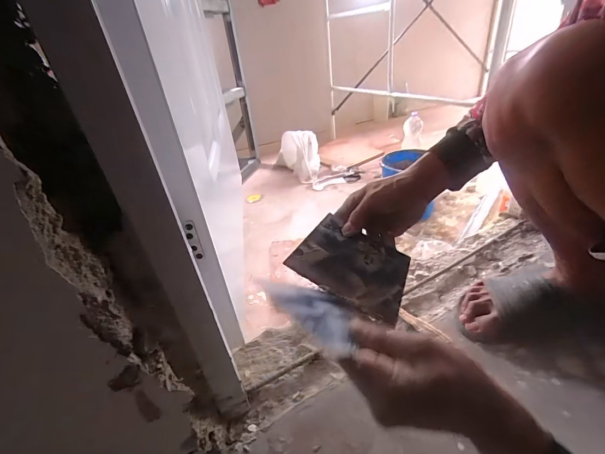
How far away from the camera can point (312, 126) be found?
2.81 m

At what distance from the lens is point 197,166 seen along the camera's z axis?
176.6 centimetres

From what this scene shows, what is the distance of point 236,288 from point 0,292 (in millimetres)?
869

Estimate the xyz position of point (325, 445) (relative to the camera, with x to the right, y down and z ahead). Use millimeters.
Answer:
(32, 294, 413)

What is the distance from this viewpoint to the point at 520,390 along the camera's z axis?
438 mm

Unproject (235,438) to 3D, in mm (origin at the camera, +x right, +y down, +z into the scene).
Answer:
(-94, 299, 432)

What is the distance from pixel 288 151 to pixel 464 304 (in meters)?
1.49

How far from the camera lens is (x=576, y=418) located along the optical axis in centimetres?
40.2

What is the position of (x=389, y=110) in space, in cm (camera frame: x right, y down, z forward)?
(76.2, -102.4, 268.6)

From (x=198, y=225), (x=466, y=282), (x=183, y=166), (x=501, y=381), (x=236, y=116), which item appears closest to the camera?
(x=183, y=166)

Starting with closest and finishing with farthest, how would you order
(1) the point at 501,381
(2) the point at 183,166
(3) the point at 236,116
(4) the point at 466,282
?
(2) the point at 183,166 < (1) the point at 501,381 < (4) the point at 466,282 < (3) the point at 236,116

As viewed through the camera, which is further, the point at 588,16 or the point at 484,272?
the point at 484,272

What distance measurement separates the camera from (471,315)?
52.5 centimetres

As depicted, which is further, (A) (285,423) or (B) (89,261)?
(A) (285,423)

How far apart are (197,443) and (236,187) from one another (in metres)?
1.46

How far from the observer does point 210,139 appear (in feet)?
5.79

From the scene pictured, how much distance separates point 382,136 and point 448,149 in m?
1.96

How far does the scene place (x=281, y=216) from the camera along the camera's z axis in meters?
1.50

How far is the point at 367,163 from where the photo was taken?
193.0 cm

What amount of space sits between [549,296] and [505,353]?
0.376 feet

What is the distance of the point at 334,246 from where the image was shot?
0.39 meters

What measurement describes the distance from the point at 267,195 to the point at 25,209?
4.940 ft
